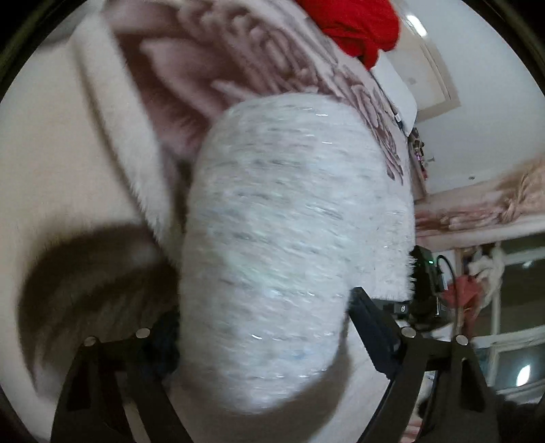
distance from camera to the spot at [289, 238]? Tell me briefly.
Close to 7.6 centimeters.

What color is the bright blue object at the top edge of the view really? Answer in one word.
Red

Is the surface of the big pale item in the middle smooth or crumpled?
Crumpled

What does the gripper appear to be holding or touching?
It appears to be touching a bulky, pale, crumpled item with a slightly shiny surface.

